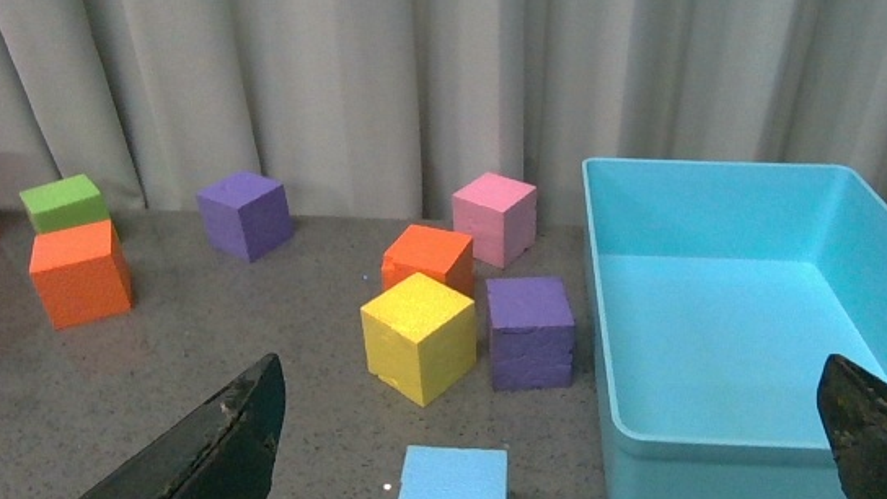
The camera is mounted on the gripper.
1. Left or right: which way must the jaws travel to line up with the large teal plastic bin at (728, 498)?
right
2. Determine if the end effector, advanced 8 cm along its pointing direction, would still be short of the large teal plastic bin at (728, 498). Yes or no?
Yes.
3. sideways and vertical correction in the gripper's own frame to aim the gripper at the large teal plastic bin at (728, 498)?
Right 11.7 cm, down 21.9 cm.
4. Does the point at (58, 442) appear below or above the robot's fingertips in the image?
Below.
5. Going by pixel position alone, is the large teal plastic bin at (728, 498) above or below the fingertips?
Below.
